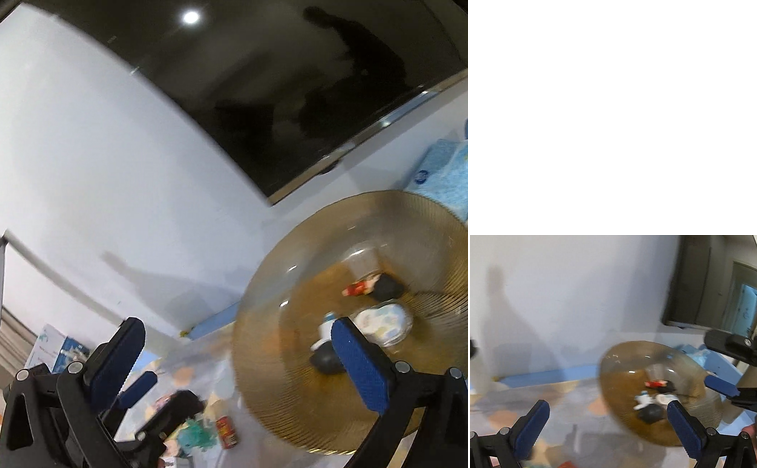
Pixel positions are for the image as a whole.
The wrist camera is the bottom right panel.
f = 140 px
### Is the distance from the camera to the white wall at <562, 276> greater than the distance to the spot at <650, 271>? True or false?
False.

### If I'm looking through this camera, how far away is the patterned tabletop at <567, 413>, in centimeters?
20.8

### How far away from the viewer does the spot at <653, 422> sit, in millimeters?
218

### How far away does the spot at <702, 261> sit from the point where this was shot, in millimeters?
184

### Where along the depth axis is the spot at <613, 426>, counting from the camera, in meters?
0.208

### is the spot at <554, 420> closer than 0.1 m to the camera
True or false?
False.

